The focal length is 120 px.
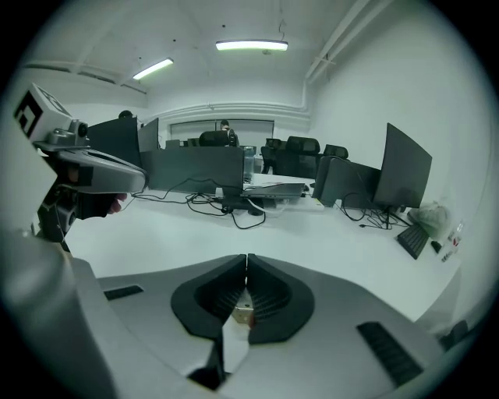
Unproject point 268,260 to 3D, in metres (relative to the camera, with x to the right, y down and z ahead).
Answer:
(0.015, 0.056, 0.096)

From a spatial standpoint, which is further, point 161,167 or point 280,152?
point 280,152

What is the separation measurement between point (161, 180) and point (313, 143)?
134.3 centimetres

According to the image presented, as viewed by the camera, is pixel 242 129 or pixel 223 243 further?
pixel 242 129

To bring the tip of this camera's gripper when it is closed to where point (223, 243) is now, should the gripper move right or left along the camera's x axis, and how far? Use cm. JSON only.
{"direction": "left", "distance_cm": 7.8}

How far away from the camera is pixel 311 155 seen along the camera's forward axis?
43.83 inches

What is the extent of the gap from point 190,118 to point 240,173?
3811 mm

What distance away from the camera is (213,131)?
1.139 metres

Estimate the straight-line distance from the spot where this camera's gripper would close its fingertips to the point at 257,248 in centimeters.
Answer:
23.6

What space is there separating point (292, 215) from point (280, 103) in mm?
2991

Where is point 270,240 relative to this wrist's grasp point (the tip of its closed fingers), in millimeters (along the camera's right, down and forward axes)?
(67, 84, 248)

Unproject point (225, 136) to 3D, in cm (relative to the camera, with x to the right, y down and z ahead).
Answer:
(-28.4, -64.0, 114.8)

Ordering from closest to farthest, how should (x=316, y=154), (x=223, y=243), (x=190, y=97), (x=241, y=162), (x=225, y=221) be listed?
(x=223, y=243) < (x=225, y=221) < (x=241, y=162) < (x=316, y=154) < (x=190, y=97)

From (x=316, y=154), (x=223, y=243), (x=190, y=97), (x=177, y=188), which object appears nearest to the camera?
(x=223, y=243)

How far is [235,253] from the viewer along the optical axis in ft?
0.995

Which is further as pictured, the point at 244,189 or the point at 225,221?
the point at 244,189

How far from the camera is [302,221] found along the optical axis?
0.450m

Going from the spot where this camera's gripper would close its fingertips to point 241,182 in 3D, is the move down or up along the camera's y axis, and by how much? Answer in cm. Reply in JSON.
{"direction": "up", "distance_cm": 12.3}

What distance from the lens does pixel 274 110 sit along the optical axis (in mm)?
2679

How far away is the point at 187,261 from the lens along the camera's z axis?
0.854 ft

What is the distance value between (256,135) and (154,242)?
3588mm

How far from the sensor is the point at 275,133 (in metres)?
3.098

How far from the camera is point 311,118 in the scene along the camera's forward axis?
268.6 centimetres

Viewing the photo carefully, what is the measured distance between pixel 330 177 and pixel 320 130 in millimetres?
2639

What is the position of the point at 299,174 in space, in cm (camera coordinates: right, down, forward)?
(51.0, -23.5, 118.4)

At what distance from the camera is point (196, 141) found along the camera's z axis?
315.6cm

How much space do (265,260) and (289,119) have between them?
3717 mm
